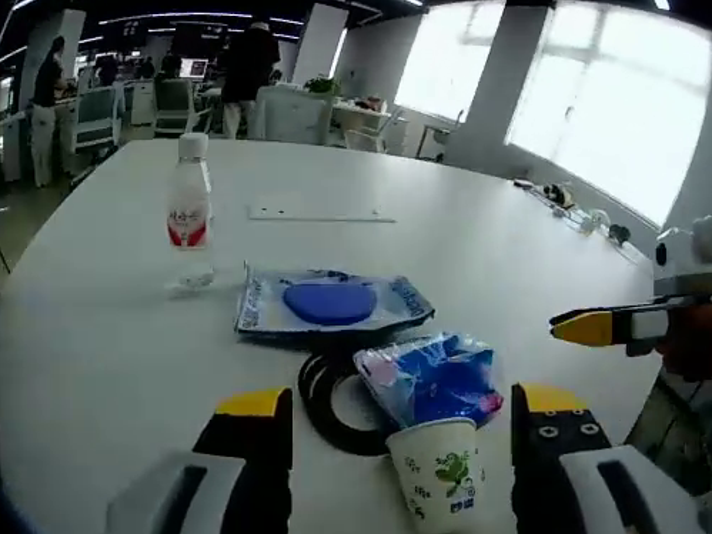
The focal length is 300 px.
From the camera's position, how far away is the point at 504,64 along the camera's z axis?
7.621 ft

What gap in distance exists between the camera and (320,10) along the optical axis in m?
4.146

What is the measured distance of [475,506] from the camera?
0.137m

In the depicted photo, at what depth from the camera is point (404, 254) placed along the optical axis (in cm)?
50.5

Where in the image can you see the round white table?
(77,331)

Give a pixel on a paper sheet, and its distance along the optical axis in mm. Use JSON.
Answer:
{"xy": [320, 217], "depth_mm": 556}

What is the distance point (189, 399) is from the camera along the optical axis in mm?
217

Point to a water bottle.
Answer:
(189, 212)

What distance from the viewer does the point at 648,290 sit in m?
0.662

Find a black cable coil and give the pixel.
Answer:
(324, 401)

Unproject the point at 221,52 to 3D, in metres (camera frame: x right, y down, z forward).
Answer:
(-1.532, -2.210, 2.358)

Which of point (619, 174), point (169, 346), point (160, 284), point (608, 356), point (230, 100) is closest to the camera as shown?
point (169, 346)

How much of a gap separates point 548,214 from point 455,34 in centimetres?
349.8

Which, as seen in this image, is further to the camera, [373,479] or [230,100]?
[230,100]

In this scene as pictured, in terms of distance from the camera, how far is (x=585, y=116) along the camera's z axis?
1749 mm

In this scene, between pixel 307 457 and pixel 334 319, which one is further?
pixel 334 319

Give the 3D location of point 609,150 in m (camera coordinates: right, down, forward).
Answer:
(1.992, -0.937, 1.628)

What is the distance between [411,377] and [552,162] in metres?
2.714

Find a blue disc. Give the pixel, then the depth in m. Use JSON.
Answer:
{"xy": [331, 301], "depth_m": 0.339}

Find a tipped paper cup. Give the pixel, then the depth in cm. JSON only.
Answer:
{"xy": [437, 477], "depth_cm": 15.4}

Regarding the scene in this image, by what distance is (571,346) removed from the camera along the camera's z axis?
372 mm

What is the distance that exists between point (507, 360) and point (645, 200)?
7.616 feet

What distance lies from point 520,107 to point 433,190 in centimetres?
234.5
